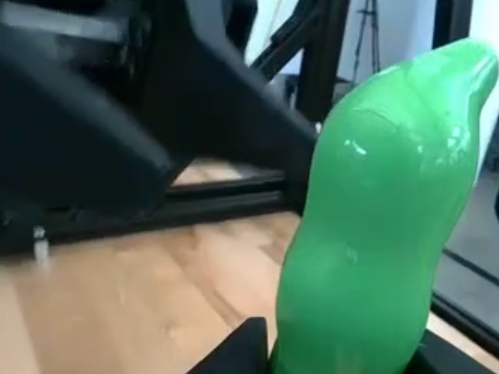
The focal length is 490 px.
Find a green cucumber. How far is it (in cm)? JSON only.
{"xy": [387, 248], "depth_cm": 7.8}
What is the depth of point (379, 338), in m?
0.08
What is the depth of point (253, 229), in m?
0.55
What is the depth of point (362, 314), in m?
0.08
